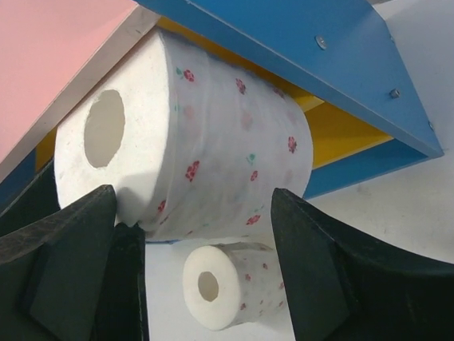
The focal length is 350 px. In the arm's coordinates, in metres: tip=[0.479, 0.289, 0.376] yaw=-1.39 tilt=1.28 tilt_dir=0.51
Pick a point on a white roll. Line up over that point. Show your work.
White roll: at (184, 132)
Spot straight below the gripper: (193, 191)
Offset right in the image: about 0.011 m (measured in the arm's xy plane; from this camera angle, the point appears left of the landing spot)
Offset up in the image: about 0.021 m
Image right, in the arm's axes = (cos(yaw), sin(yaw)) = (cos(-1.39), sin(-1.39)) = (0.180, -0.984)
Image up, in the arm's axes = (-sin(yaw), cos(yaw)) = (0.984, 0.180)
Move = offset right * image right + offset up * image up = 0.011 * (0.180, -0.984) + 0.021 * (0.984, 0.180) = (0.023, -0.007) m
New position = tip + move = (0.479, 0.289) + (0.023, -0.007) = (0.502, 0.282) m
Length of the move = sqrt(0.023^2 + (-0.007)^2) = 0.024 m
Lined up to begin with (within 0.02 m)? 0.024 >= 0.02, so no
